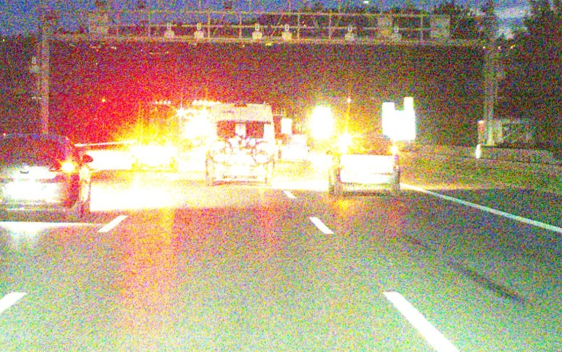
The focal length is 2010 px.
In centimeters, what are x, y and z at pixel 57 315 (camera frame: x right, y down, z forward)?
(-183, 113, 1644)

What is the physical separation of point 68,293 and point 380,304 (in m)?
3.03

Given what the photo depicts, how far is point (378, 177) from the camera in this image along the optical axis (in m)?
49.6

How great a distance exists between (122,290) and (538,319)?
4.31 m

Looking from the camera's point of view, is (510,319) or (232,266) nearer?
(510,319)

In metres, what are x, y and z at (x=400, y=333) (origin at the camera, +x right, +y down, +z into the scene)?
(0.90, 1.17, 15.09)

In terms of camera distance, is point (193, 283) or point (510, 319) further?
point (193, 283)

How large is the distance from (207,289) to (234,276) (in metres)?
1.81

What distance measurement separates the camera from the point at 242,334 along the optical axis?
14925 millimetres

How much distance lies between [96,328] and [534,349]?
133 inches

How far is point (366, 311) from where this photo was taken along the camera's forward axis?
16907 mm

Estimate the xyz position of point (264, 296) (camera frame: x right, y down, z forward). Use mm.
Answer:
(-145, 1086, 18251)

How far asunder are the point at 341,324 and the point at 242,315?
1008 mm

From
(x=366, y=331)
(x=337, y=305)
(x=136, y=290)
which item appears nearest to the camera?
(x=366, y=331)

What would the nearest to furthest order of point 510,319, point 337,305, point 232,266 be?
1. point 510,319
2. point 337,305
3. point 232,266

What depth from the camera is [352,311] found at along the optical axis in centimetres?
1687

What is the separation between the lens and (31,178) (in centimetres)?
3207

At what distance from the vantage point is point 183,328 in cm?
1537

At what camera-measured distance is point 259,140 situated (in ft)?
188

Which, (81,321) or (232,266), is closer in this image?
(81,321)

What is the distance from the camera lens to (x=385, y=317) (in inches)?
653

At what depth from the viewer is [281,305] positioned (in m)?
17.5

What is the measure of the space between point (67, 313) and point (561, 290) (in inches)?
216
